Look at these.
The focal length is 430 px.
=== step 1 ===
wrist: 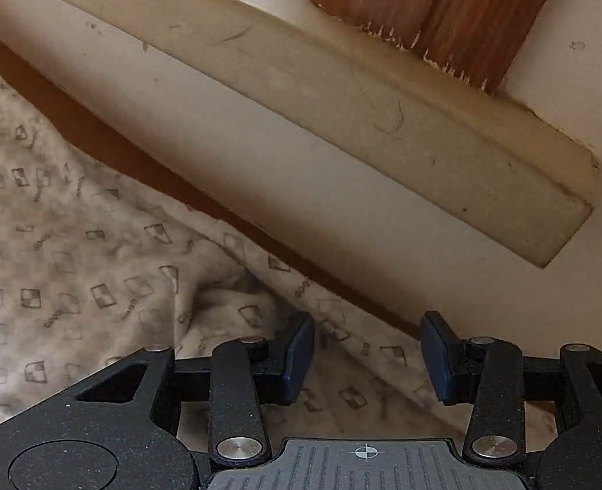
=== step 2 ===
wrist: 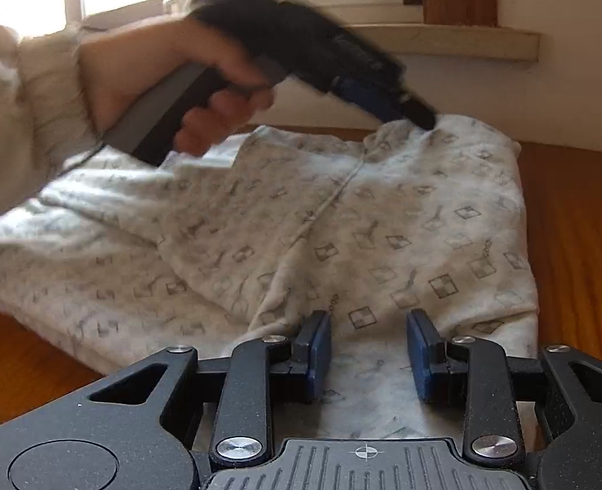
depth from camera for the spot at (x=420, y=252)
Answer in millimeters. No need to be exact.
It's 173 millimetres away.
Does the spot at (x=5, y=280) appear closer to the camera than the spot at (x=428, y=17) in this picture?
Yes
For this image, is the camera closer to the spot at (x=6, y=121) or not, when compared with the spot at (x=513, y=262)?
No
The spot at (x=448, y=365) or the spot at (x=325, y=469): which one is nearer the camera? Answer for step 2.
The spot at (x=325, y=469), by the look of it.
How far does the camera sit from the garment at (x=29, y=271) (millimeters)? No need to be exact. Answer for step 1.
Estimated at 144 millimetres.
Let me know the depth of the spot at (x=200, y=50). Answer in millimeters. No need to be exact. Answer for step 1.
120 millimetres, roughly.
